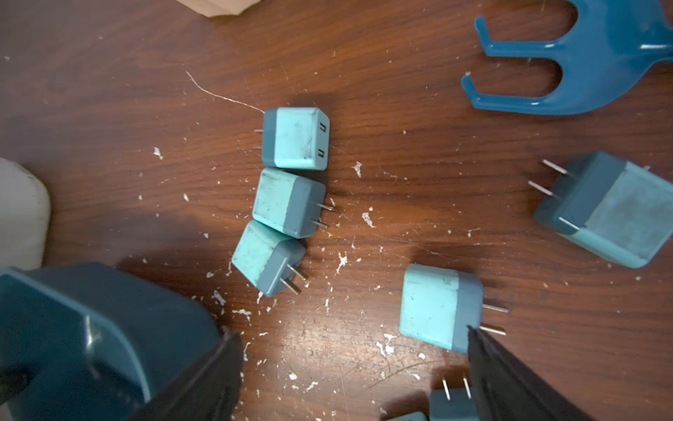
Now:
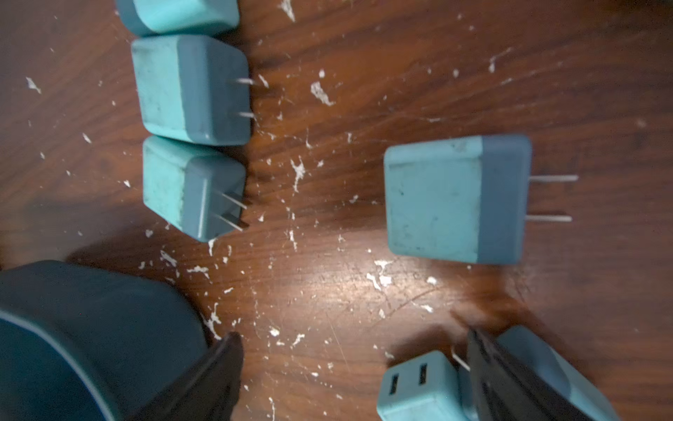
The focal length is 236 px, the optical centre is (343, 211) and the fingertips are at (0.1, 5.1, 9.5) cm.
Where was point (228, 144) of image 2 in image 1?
[304, 237]
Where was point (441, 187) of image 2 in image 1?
[434, 300]
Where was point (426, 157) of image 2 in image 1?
[428, 282]
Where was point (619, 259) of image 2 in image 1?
[535, 364]
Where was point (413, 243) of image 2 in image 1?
[414, 329]
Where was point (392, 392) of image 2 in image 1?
out of view
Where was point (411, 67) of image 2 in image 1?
[424, 221]
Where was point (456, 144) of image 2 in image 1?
[445, 279]
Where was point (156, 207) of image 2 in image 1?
[241, 265]
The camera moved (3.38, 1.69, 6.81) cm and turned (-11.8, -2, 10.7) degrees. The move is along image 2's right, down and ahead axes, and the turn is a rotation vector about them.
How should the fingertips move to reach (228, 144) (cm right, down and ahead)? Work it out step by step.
In image 1: (304, 237)
Lens distortion: small
Without the rotation = (304, 237) rotated by (11.8, 2, -10.7) degrees = (313, 194)
Disparity in x = 313 - 228 = 85 px
Pixels from centre = 313 - 343 = -30 px
Depth = (focal length * move right - pixels from centre * move ahead) / disparity = (236 * 3.38 - (-30) * 6.81) / 85 = (797.68 - (-204.3)) / 85 = 1001.98 / 85 = 11.8 cm
Right of the camera: about -5.8 cm
Down from the camera: about -3.2 cm
Offset = (right, down, depth) - fingertips = (-5.8, -3.2, 11.8) - (0.1, 5.1, 9.5) = (-5.9, -8.3, 2.3) cm
Would the fingertips close on that exact spot? no
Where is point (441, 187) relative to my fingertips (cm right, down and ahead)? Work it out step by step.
In image 1: (434, 300)
Lens distortion: small, but non-square pixels can throw off triangulation
Depth by eye: about 8.2 cm
Right of the camera = (x - centre x) * depth / focal length = (441 - 343) * 8.2 / 236 = 3.4 cm
Down from the camera = (y - centre y) * depth / focal length = (187 - 211) * 8.2 / 236 = -0.8 cm
Offset = (right, down, depth) - fingertips = (3.4, -0.8, 8.2) - (0.1, 5.1, 9.5) = (3.3, -5.9, -1.3) cm
Would the fingertips close on that exact spot? no
